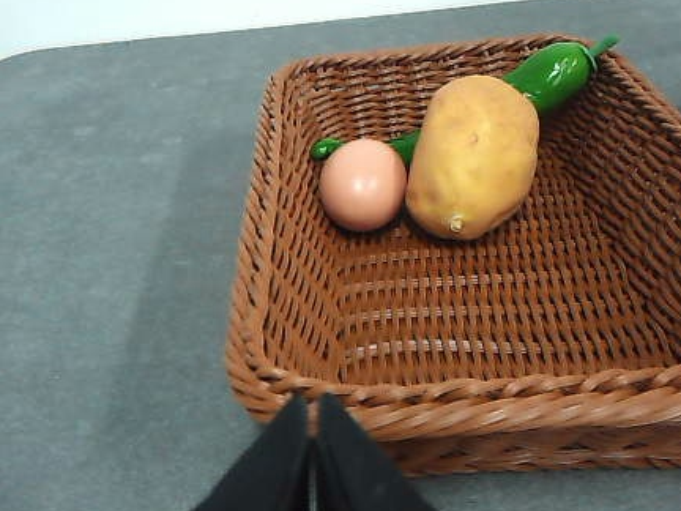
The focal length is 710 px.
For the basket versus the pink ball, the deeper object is the pink ball.
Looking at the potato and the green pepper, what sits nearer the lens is the potato.
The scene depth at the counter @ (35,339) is 33.3 cm.
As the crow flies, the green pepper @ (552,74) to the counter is 29.7 cm.
